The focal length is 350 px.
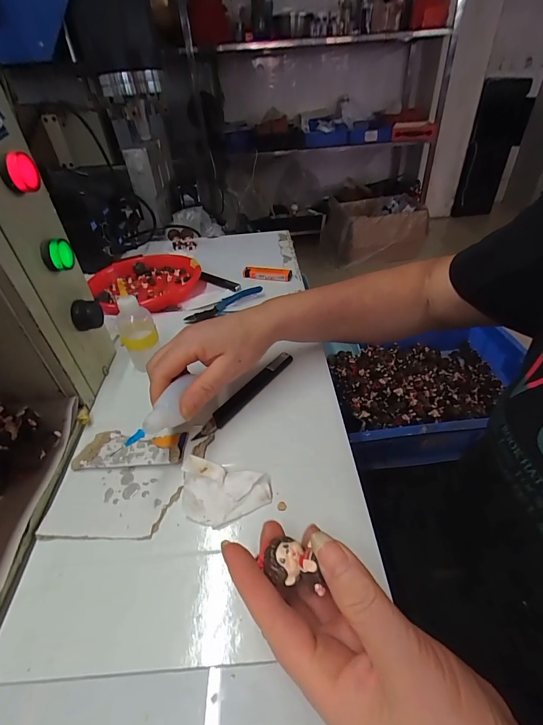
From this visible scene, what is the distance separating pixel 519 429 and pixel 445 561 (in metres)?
0.13

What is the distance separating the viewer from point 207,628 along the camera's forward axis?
21.8cm

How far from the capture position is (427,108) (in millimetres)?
2024

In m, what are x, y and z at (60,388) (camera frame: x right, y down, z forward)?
(-0.202, 0.024, 0.334)

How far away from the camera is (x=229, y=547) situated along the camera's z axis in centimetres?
20.0

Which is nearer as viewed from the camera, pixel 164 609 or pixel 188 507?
pixel 164 609

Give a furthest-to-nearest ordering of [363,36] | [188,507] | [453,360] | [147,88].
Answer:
1. [363,36]
2. [453,360]
3. [147,88]
4. [188,507]

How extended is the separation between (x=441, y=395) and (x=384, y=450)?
208 millimetres

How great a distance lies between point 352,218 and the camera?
2016mm

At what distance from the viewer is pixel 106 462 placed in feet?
1.00

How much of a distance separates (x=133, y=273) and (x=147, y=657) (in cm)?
52.8

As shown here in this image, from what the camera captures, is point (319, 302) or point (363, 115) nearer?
point (319, 302)

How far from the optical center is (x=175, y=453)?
0.991 ft

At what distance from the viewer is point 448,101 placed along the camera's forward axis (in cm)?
201.2

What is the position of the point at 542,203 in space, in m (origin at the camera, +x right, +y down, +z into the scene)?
(0.203, -0.119, 0.263)

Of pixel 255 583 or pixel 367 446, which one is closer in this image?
pixel 255 583

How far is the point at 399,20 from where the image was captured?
1.67 metres

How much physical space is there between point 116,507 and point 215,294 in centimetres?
34.3

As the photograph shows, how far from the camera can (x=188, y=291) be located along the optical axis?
0.53 m

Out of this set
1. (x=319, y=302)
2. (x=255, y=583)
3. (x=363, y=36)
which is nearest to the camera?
(x=255, y=583)

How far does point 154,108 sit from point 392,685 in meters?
0.87

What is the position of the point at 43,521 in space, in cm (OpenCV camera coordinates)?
(-17.7, 12.4, 27.2)

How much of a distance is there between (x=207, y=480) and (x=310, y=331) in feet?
0.56
